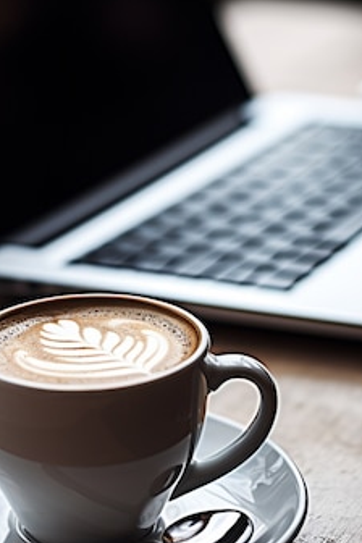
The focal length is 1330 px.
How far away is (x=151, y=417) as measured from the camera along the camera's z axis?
1.66ft

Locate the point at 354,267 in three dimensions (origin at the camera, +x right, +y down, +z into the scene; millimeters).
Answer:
(103, -2, 789)

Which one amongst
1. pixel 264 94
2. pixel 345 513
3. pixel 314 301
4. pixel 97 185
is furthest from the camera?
pixel 264 94

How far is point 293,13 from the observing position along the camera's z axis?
4.97 ft

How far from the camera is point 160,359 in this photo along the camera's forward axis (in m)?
0.53

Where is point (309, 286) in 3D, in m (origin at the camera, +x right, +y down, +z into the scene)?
(0.07, 0.01, 0.77)

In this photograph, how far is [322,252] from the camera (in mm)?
809

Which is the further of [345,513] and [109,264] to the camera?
[109,264]

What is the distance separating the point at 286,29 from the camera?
4.72ft

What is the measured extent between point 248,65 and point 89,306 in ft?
2.51

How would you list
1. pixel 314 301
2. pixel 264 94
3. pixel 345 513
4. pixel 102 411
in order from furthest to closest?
pixel 264 94
pixel 314 301
pixel 345 513
pixel 102 411

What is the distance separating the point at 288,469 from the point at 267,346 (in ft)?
0.56

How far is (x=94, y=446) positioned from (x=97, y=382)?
0.03 meters

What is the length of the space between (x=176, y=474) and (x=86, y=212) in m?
0.38

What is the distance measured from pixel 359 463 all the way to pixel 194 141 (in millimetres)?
439

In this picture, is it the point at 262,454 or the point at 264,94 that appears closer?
the point at 262,454

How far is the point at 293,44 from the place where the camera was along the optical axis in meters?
1.38

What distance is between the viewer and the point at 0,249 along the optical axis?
0.83 m

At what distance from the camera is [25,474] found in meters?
0.51

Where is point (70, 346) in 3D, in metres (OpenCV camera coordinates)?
(-0.05, 0.03, 0.54)

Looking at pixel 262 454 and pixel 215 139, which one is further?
pixel 215 139

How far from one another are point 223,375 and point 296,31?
0.95 metres

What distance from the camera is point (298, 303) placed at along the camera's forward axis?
29.5 inches
